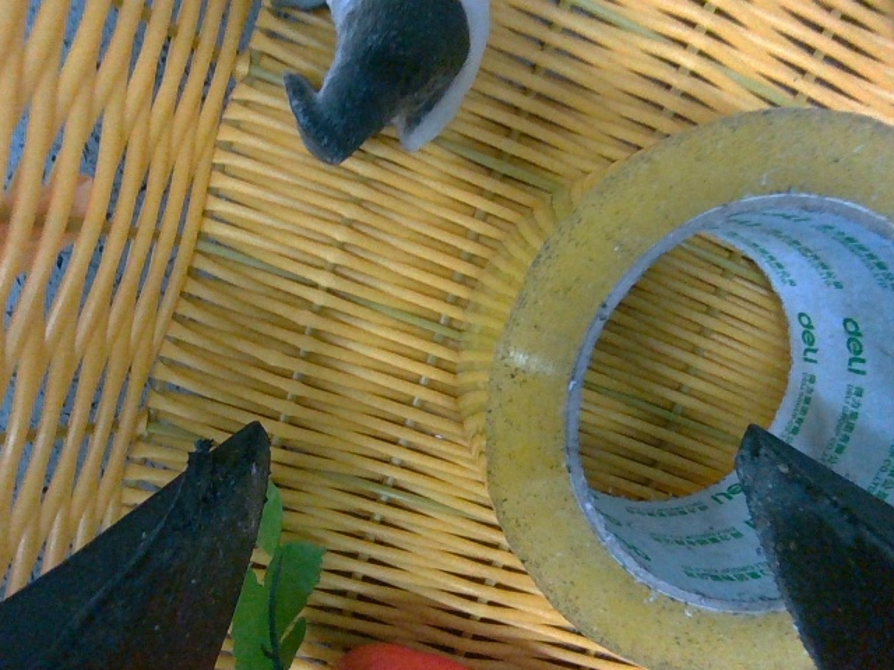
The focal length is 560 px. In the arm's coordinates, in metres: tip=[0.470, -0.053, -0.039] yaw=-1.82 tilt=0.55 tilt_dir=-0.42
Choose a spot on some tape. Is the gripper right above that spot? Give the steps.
Tape: pixel (559, 419)
Going straight down, the gripper lands at: (502, 444)
Gap right in the picture ≈ 0.009 m
Gap up in the picture ≈ 0.005 m
Picture right, in the arm's axes = (cos(yaw), sin(yaw)) = (cos(-1.82), sin(-1.82)) = (-0.247, -0.969)
Picture up, in the arm's axes = (-sin(yaw), cos(yaw)) = (0.969, -0.247)
Move = gap right × picture right + gap up × picture up = 0.009 × (-0.247, -0.969) + 0.005 × (0.969, -0.247) = (0.003, -0.010) m
New position = tip + move = (0.470, -0.053) + (0.003, -0.010) = (0.473, -0.063) m
Length of the move = √(0.003² + (-0.010)²) = 0.010 m
Lined up (within 0.02 m)? 0.010 < 0.02, so yes
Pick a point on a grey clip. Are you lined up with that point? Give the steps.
Grey clip: pixel (386, 63)
Going straight down, the gripper lands at: (502, 444)
Gap right in the picture ≈ -0.023 m
Gap up in the picture ≈ 0.066 m
Picture right, in the arm's axes = (cos(yaw), sin(yaw)) = (cos(-1.82), sin(-1.82)) = (-0.247, -0.969)
Picture up, in the arm's axes = (-sin(yaw), cos(yaw)) = (0.969, -0.247)
Move = gap right × picture right + gap up × picture up = -0.023 × (-0.247, -0.969) + 0.066 × (0.969, -0.247) = (0.070, 0.006) m
New position = tip + move = (0.470, -0.053) + (0.070, 0.006) = (0.540, -0.047) m
Length of the move = √(0.070² + 0.006²) = 0.070 m
Lined up (within 0.02 m)? 0.070 ≥ 0.02, so no
